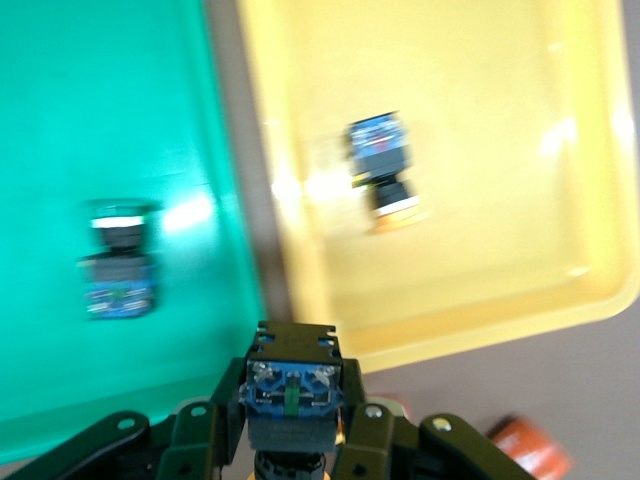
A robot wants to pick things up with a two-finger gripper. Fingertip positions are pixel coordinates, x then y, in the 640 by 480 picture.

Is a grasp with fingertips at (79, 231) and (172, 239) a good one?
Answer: Yes

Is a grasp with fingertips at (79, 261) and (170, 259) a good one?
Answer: Yes

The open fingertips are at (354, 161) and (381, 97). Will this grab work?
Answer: No

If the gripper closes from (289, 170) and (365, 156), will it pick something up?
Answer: No

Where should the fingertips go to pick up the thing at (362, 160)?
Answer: [[342, 185], [414, 167]]

